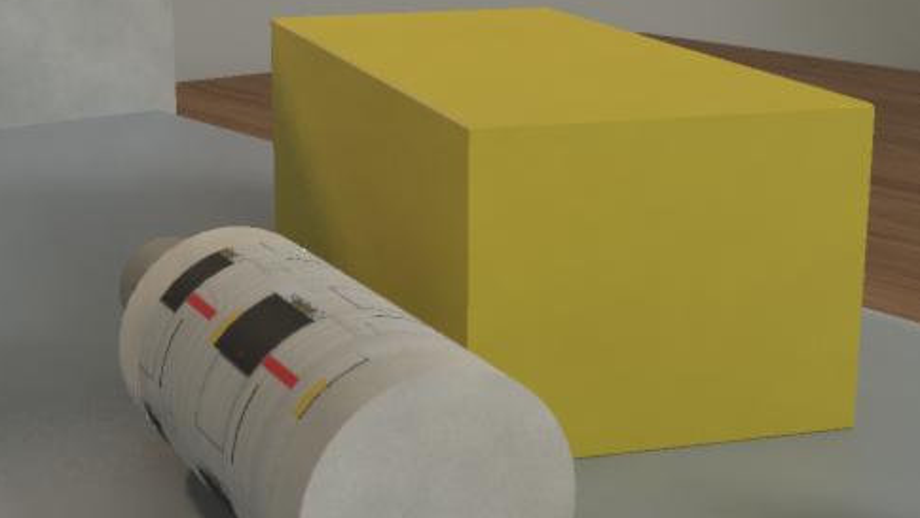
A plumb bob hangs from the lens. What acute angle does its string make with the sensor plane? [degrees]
15°
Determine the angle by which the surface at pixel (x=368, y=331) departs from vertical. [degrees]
86°
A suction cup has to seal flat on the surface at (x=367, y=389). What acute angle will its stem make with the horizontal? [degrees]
63°
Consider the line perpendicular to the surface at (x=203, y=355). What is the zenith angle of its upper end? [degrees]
58°
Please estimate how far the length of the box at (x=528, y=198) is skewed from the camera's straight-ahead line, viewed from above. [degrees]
18°
